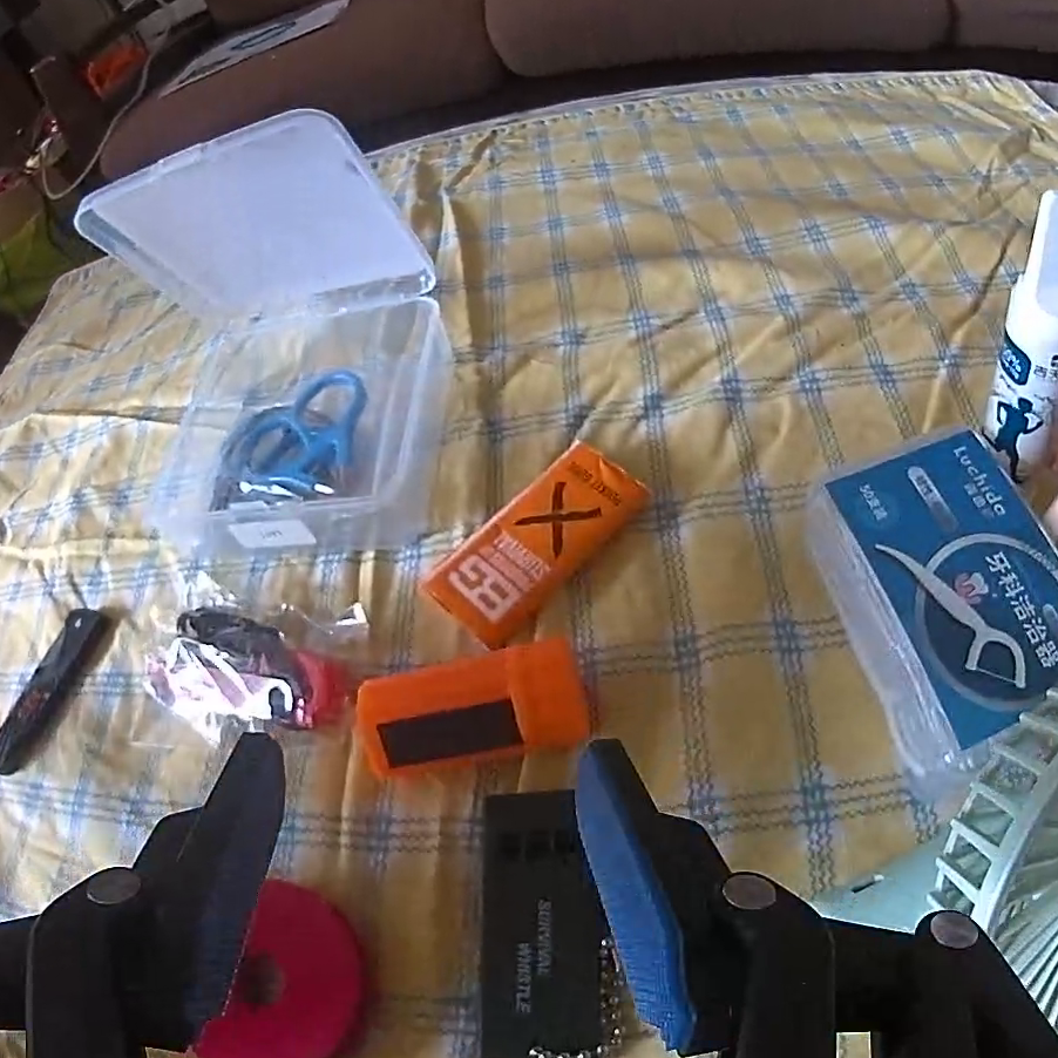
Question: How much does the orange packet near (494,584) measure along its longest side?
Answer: around 6.7cm

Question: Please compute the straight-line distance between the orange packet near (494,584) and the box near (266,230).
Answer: around 15.1cm

